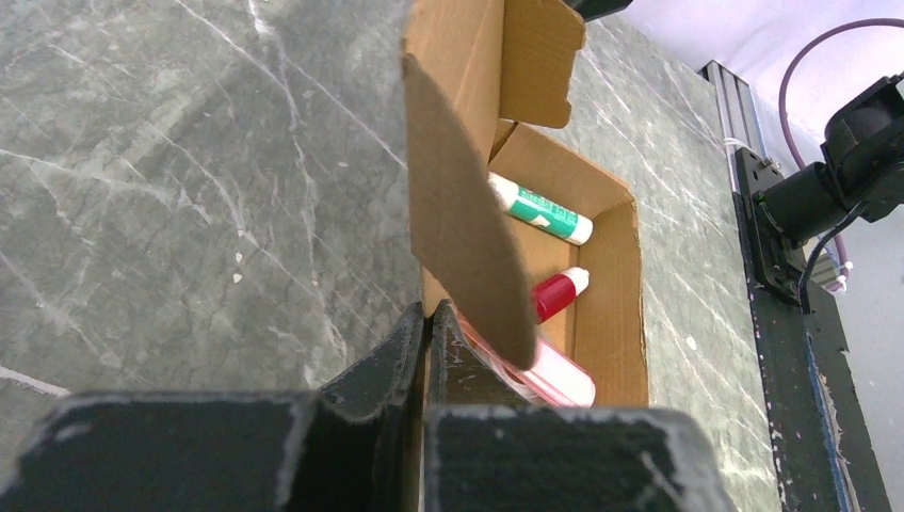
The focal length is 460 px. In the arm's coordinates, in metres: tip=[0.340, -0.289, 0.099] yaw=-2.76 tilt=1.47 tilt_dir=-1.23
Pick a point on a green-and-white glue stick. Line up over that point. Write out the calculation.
Green-and-white glue stick: pixel (526, 205)
Going straight down, the gripper lands at: (363, 386)
Gap right in the image ≈ 0.087 m
Gap up in the image ≈ 0.127 m
Image right, in the arm's axes = (cos(yaw), sin(yaw)) = (cos(-2.76), sin(-2.76)) = (-0.928, -0.372)
Image up, in the arm's axes = (-sin(yaw), cos(yaw)) = (0.372, -0.928)
Move = gap right × image right + gap up × image up = 0.087 × (-0.928, -0.372) + 0.127 × (0.372, -0.928) = (-0.033, -0.150) m
Target = tip + move = (0.340, -0.289) + (-0.033, -0.150) = (0.307, -0.439) m
Length of the move = √((-0.033)² + (-0.150)²) = 0.154 m
Lined up already (within 0.02 m)? 0.154 ≥ 0.02, so no
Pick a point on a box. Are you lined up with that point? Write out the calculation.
Box: pixel (513, 31)
Going straight down, the gripper lands at: (363, 386)
Gap right in the image ≈ 0.026 m
Gap up in the image ≈ 0.142 m
Image right, in the arm's axes = (cos(yaw), sin(yaw)) = (cos(-2.76), sin(-2.76)) = (-0.928, -0.372)
Image up, in the arm's axes = (-sin(yaw), cos(yaw)) = (0.372, -0.928)
Move = gap right × image right + gap up × image up = 0.026 × (-0.928, -0.372) + 0.142 × (0.372, -0.928) = (0.029, -0.141) m
Target = tip + move = (0.340, -0.289) + (0.029, -0.141) = (0.369, -0.430) m
Length of the move = √(0.029² + (-0.141)²) = 0.144 m
Lined up (within 0.02 m)? 0.144 ≥ 0.02, so no
